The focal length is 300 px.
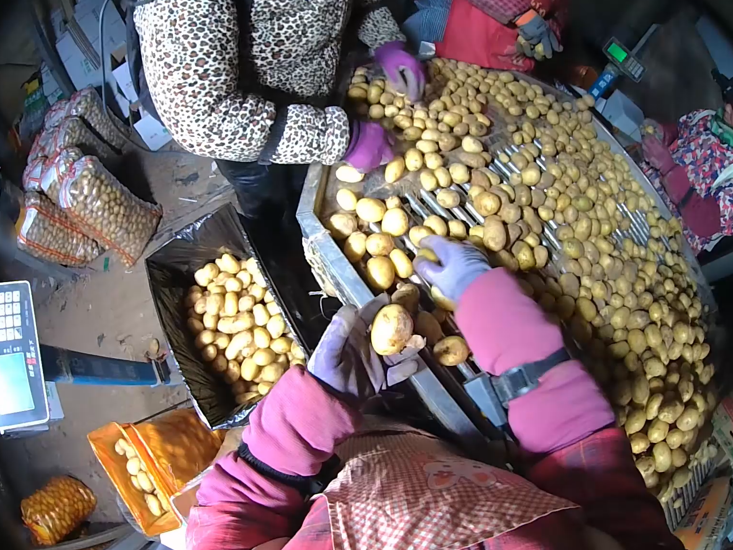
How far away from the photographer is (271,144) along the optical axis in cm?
35.9

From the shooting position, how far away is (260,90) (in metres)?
0.364

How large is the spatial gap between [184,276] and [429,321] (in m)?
0.613

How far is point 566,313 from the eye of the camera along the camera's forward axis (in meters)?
0.448

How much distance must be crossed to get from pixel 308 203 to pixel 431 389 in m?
0.326

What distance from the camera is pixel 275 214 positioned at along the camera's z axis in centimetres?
89.8

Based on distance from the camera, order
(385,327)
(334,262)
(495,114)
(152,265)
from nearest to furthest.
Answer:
(385,327), (334,262), (152,265), (495,114)

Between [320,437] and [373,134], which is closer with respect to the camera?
[320,437]

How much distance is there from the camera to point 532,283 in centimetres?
46.2

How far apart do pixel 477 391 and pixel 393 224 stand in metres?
0.283

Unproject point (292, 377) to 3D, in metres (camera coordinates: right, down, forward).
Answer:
(-0.080, 0.109, 0.297)

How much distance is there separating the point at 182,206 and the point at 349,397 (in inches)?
55.47

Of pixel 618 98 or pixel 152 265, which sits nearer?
pixel 152 265

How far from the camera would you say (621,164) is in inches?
23.66

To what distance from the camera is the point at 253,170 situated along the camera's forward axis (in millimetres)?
615

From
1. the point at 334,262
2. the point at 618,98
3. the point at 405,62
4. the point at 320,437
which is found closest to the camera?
the point at 320,437

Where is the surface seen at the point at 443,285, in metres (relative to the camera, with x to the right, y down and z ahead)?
(0.098, 0.014, 0.370)

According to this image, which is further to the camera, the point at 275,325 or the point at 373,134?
the point at 275,325

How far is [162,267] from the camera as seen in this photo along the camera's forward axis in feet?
1.951

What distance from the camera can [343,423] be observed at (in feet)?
0.928

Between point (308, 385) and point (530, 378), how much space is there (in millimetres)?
234

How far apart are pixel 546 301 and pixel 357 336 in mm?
353

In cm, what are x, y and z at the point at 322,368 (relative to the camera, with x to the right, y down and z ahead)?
(-4.7, 9.7, 29.7)
